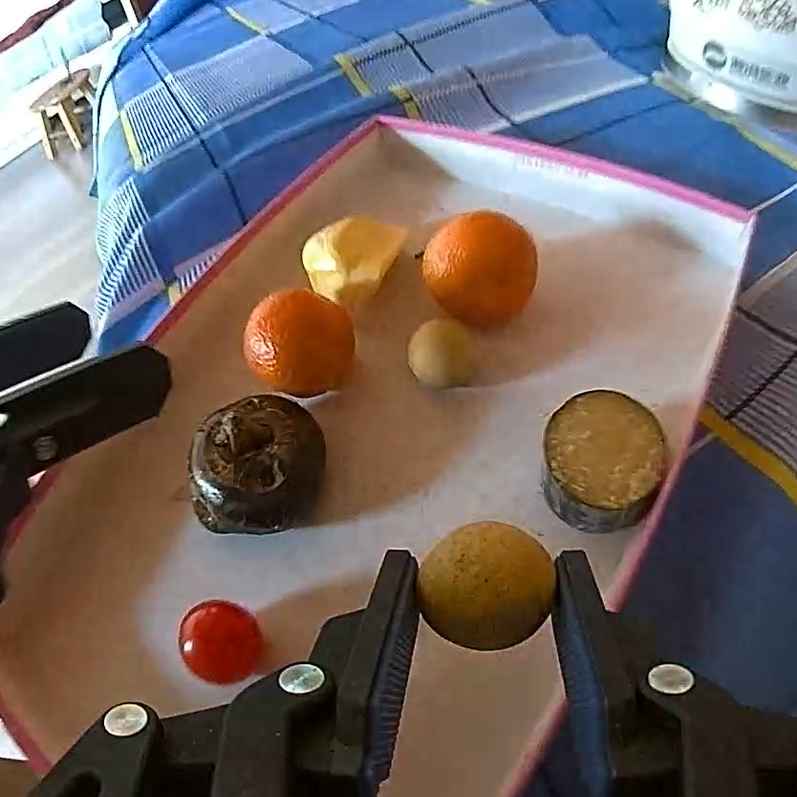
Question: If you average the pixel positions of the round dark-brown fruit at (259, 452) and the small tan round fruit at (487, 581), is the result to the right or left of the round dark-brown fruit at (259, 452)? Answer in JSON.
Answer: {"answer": "right"}

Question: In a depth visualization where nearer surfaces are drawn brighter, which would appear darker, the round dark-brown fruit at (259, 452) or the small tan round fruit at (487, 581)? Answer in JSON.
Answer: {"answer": "the round dark-brown fruit"}

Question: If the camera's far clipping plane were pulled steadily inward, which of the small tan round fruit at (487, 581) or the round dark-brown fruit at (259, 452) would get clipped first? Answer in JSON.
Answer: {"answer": "the round dark-brown fruit"}

